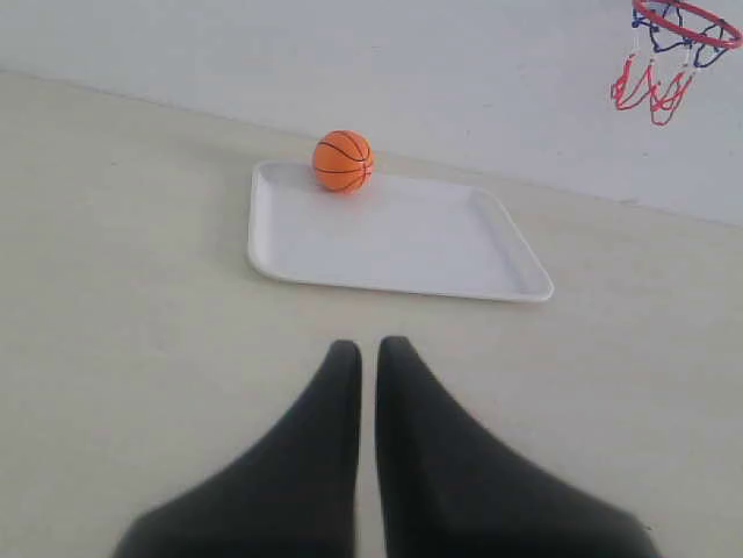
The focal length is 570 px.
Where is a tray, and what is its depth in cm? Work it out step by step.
Location: (406, 238)
Opposite edges: (249, 218), (528, 243)
Span in the image = sqrt((528 - 249)**2 + (243 - 218)**2) = 280 px
True span ~ 26.2 cm
Depth = focal length * true span / span in the image = 570 * 26.2 / 280 = 53.3 cm
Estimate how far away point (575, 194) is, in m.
0.696
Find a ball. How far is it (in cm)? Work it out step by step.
Location: (343, 159)
Opposite edges: (311, 162), (374, 162)
Span in the image = 374 - 311 = 63 px
True span ~ 6.0 cm
Depth = focal length * true span / span in the image = 570 * 6.0 / 63 = 54.3 cm
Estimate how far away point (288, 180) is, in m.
0.562
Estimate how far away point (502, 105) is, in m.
0.632
